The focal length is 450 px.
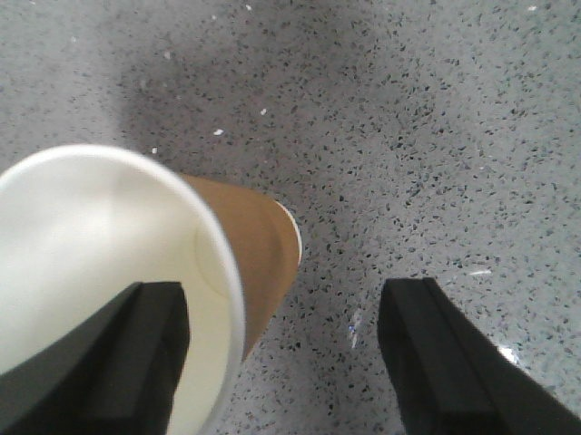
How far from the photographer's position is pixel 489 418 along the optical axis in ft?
0.218

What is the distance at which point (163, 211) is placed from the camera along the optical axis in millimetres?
188

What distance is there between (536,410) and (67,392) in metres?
0.069

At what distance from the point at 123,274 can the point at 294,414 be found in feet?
0.397

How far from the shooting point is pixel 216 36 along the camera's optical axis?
0.820ft

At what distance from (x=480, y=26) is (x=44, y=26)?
0.826ft

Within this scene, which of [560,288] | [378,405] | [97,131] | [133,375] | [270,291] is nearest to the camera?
[133,375]

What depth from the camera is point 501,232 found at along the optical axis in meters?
0.211

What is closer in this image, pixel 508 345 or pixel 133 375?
pixel 133 375

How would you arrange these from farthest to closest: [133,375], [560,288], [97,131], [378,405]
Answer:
[97,131] > [378,405] > [560,288] > [133,375]

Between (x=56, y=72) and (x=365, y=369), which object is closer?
(x=365, y=369)

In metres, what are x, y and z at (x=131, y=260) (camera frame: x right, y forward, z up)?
(-0.062, 0.187, -0.026)

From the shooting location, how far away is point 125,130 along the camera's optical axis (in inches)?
10.41

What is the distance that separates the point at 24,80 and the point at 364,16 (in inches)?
8.35

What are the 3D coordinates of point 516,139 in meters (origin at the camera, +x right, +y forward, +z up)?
(0.109, 0.209, 0.028)

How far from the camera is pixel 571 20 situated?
8.02 inches

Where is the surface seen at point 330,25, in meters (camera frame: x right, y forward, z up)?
(0.026, 0.233, 0.090)

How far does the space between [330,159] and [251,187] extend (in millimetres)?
45

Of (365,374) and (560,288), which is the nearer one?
(560,288)

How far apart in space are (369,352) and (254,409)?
0.232ft

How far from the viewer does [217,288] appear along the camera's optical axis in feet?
0.717

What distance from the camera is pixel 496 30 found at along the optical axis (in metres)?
0.212

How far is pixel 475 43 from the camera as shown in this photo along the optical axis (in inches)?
8.44
